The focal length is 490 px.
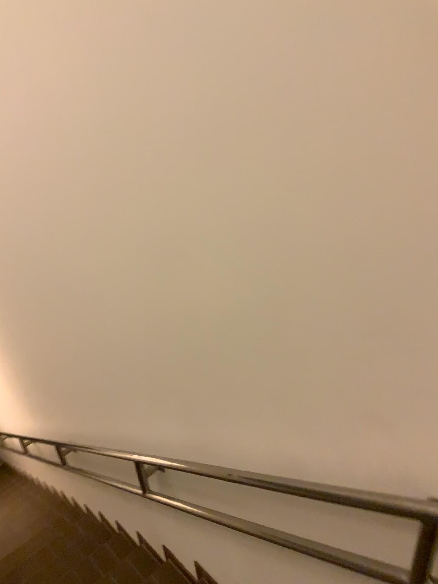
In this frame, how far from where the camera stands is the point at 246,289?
1020 mm

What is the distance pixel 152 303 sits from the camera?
1.38 metres

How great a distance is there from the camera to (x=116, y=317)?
5.32 feet

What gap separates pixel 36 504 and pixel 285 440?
3.65 meters

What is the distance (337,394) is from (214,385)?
0.44m

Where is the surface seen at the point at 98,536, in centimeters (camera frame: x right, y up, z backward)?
(-76, -158, -308)

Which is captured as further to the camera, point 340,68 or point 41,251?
point 41,251

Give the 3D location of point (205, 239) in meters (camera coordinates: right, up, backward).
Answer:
(-0.03, 0.10, -1.05)

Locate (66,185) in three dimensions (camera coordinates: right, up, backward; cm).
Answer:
(-46, 31, -149)

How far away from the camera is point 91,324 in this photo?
1837 mm

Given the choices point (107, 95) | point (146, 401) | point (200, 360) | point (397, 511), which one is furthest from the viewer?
point (146, 401)

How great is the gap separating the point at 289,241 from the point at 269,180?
0.37 ft

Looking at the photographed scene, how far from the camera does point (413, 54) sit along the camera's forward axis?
0.57m

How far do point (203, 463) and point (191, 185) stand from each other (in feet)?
3.18

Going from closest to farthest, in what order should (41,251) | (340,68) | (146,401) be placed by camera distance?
(340,68) → (146,401) → (41,251)

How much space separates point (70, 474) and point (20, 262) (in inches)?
75.9

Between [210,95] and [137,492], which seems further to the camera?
[137,492]

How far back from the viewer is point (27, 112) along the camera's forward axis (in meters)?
1.48

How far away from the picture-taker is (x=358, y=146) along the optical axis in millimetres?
680

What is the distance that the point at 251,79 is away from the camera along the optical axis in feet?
2.55

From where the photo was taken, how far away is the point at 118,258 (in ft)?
4.67

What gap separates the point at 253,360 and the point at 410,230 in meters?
0.54

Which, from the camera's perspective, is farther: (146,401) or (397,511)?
(146,401)
